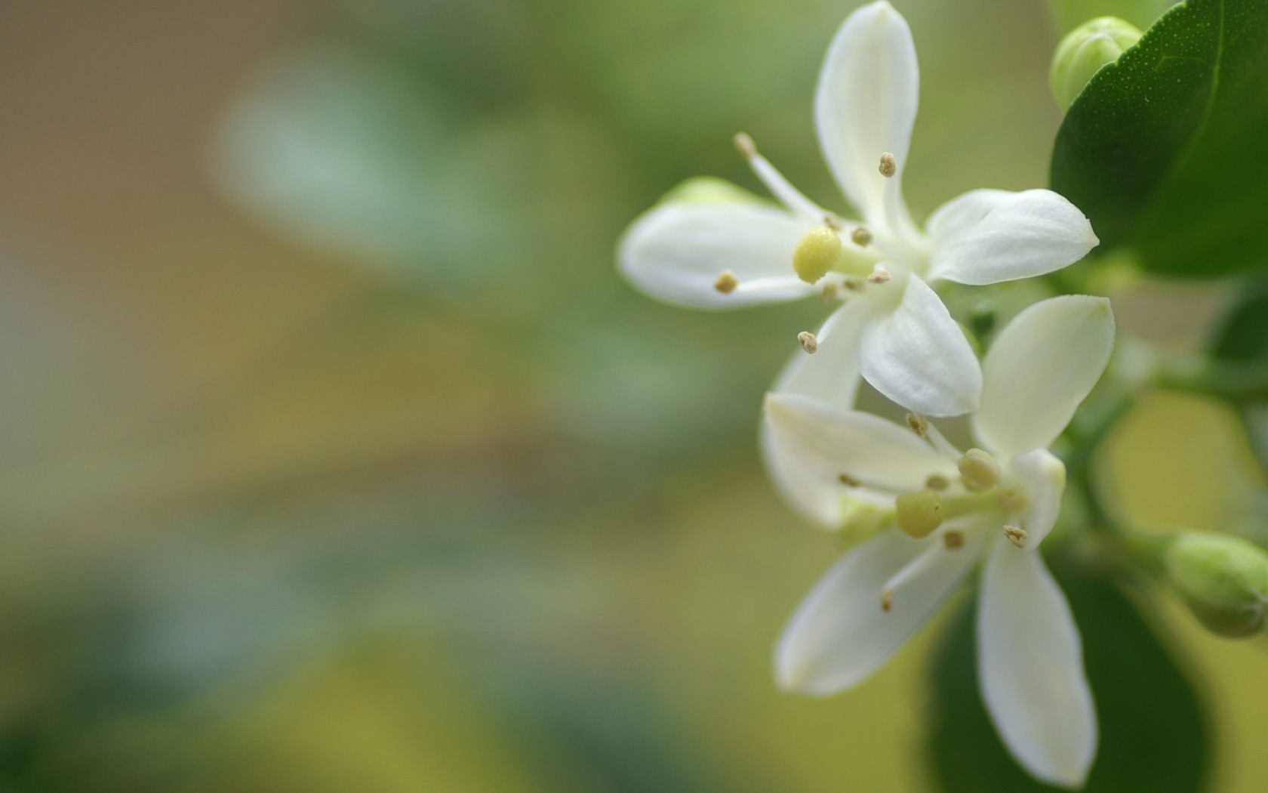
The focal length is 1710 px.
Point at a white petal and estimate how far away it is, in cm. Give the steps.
Pixel: (1034, 668)
Opposite edges: (1001, 538), (1061, 785)
Apparent span = √((1061 − 1001)² + (785 − 538)²) = 254 px
True span ≈ 1.3 cm
Distance from the camera = focal length × true span ÷ apparent span = 1710 × 1.3 ÷ 254 = 8.8 cm
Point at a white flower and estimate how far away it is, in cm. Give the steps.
Pixel: (956, 535)
Opposite edges: (1006, 745), (1017, 315)
Apparent span = √((1017 − 1006)² + (745 − 315)²) = 430 px
True span ≈ 2.2 cm
Distance from the camera = focal length × true span ÷ apparent span = 1710 × 2.2 ÷ 430 = 8.7 cm
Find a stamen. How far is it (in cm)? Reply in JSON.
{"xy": [776, 180], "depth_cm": 9.4}
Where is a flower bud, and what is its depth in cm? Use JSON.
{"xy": [1088, 55], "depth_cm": 8.4}
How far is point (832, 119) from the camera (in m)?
0.090
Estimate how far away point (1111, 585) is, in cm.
10.8
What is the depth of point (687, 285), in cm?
9.4
